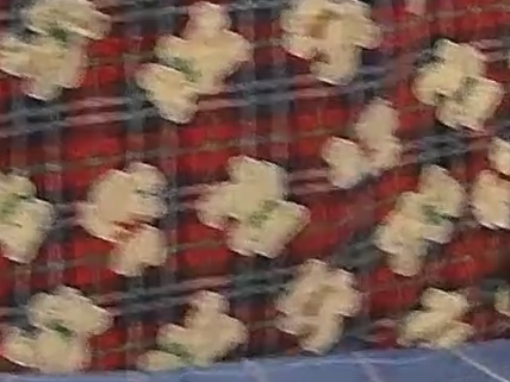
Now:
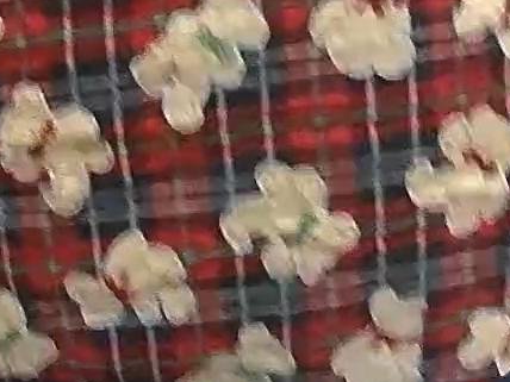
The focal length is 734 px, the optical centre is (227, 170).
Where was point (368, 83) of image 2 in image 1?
out of view
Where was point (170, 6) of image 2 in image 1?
out of view
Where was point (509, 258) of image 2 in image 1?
out of view
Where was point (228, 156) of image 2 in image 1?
out of view
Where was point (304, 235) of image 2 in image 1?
out of view
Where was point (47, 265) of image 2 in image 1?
out of view
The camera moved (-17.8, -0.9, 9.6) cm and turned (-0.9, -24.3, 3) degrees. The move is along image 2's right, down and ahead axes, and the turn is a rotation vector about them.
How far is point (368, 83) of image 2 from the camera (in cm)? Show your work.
In image 1: out of view, so can't triangulate
Estimated depth ≈ 40.5 cm
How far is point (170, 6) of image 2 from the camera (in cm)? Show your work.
In image 1: out of view, so can't triangulate
Estimated depth ≈ 40.2 cm
